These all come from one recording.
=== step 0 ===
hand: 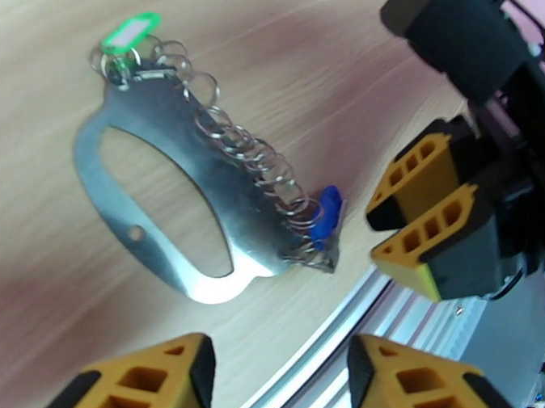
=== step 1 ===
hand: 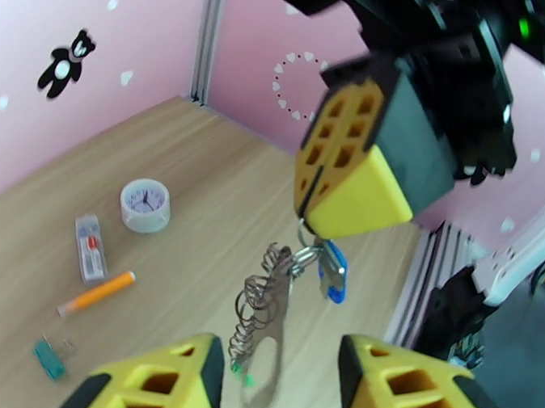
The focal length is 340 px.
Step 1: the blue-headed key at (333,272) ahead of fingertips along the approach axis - 48 mm.
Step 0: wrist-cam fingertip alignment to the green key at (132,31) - Left by 87 mm and up by 85 mm.
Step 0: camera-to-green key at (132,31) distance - 166 mm.
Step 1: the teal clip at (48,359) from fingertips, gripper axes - Left by 300 mm, down by 257 mm and forward by 108 mm.
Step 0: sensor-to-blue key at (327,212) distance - 211 mm.
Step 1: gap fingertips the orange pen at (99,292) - 417 mm.
